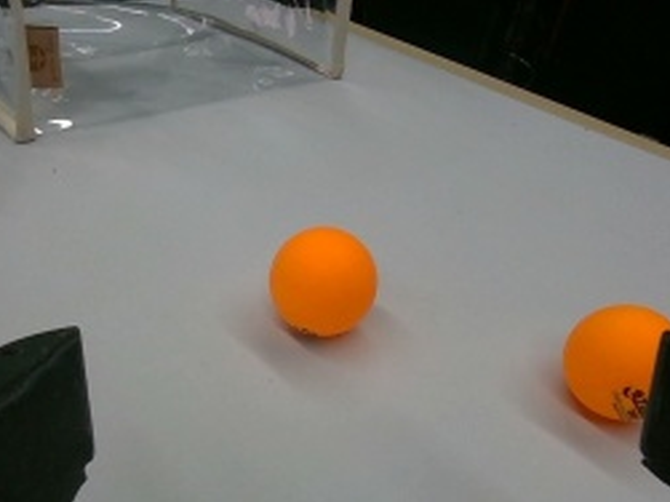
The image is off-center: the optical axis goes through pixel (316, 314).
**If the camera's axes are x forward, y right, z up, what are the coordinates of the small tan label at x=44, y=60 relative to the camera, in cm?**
29.9, -14.1, 13.2

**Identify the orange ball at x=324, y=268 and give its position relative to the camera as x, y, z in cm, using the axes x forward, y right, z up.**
20.0, 0.3, 1.6

